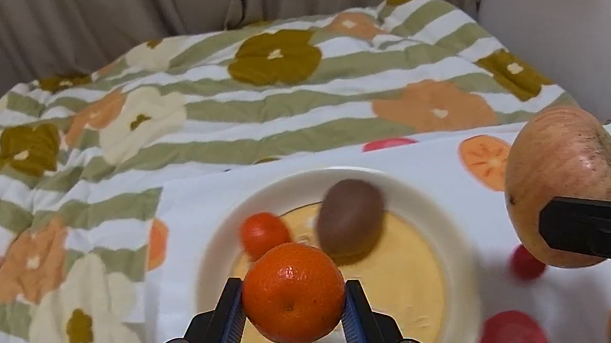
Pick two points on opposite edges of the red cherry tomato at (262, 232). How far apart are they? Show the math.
Physical size ≈ 3.3 cm
Edge pixels: (242, 243), (282, 222)
Apparent size = √((282 - 242)² + (243 - 222)²) = 45 px
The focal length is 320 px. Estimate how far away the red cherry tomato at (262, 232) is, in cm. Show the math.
Distance from the camera = focal length · physical size / apparent size = 320 · 3.3 / 45 = 23.5 cm
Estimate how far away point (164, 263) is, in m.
0.257
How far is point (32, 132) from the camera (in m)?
0.707
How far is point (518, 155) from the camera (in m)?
0.115
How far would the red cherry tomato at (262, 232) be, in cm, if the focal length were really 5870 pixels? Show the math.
Distance from the camera = focal length · physical size / apparent size = 5870 · 3.3 / 45 = 430.5 cm
